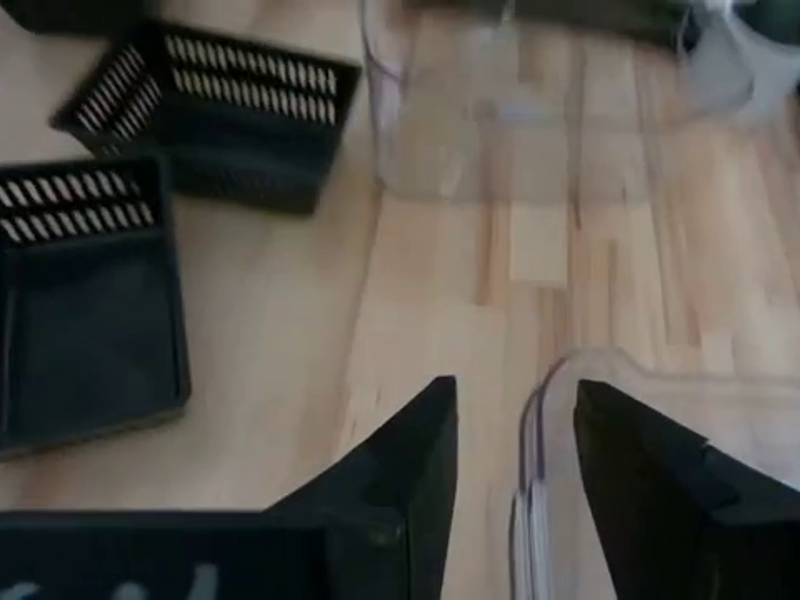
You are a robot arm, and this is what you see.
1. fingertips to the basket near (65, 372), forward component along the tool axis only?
roughly 15.6 cm
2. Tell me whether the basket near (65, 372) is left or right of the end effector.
left
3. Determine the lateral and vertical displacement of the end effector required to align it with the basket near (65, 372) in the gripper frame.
left 22.6 cm, down 7.9 cm
